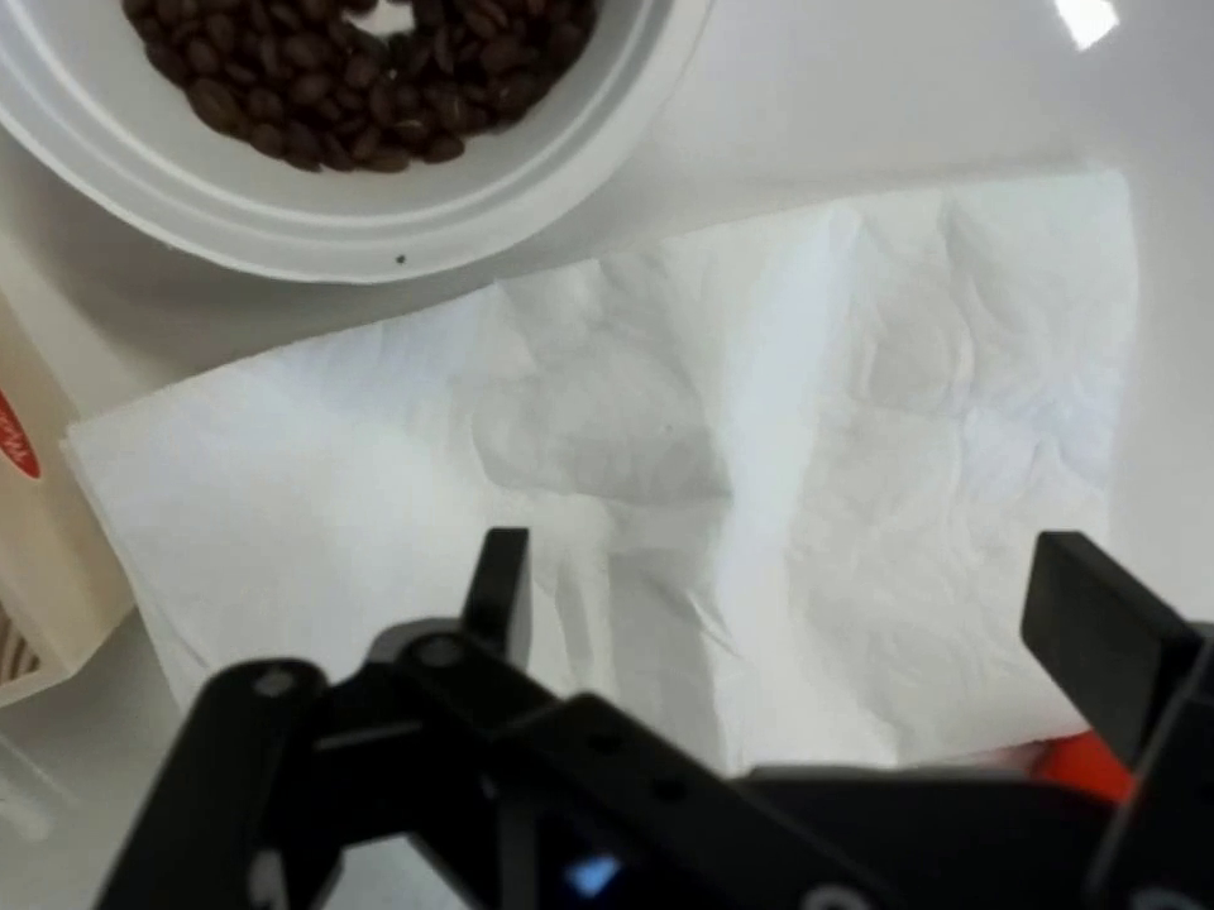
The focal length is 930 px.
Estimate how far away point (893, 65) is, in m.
0.242
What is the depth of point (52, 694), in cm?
27.2
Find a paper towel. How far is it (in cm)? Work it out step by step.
Position in the image: (885, 378)
Edge pixels: (129, 573), (1112, 454)
Apparent span = √((1112 − 129)² + (573 − 454)²) = 990 px
True span ≈ 26.6 cm
Distance from the camera = focal length × true span ÷ apparent span = 930 × 26.6 ÷ 990 = 25.0 cm
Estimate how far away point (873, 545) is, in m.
0.274
